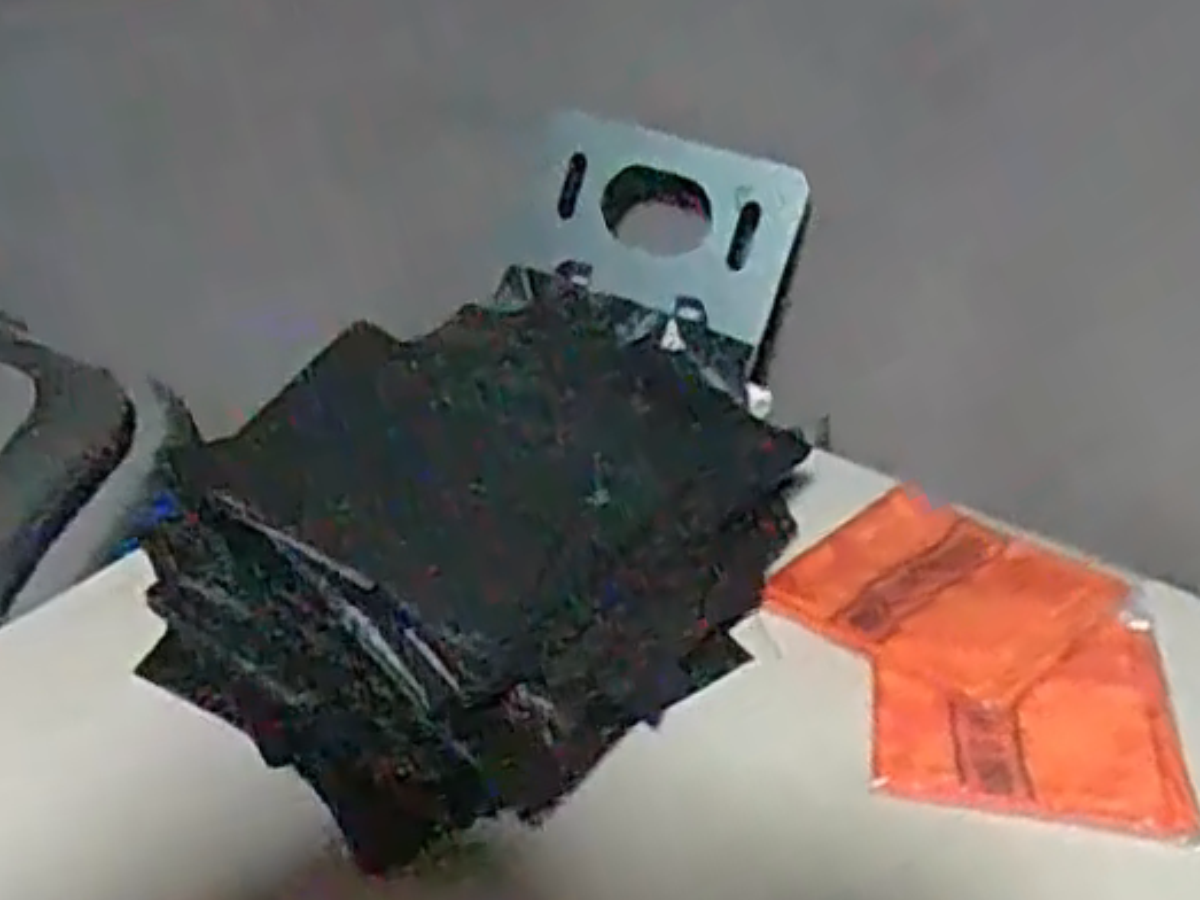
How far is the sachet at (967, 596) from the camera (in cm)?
63.1
